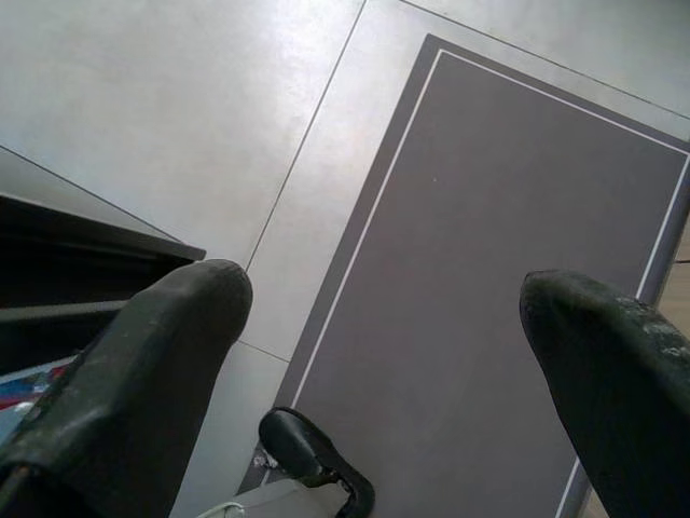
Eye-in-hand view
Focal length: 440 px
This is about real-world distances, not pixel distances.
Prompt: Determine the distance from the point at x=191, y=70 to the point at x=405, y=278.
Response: Approx. 46.9 cm

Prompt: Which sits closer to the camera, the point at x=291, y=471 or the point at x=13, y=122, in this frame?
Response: The point at x=291, y=471

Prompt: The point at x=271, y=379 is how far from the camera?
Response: Approx. 65.5 cm

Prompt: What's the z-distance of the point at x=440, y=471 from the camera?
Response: Approx. 64.8 cm

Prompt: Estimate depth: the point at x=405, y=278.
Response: Approx. 66.8 cm

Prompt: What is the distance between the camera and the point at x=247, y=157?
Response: Approx. 67.2 cm

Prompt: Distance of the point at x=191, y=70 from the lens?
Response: Approx. 68.4 cm

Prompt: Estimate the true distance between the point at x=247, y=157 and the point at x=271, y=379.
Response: Approx. 34.1 cm

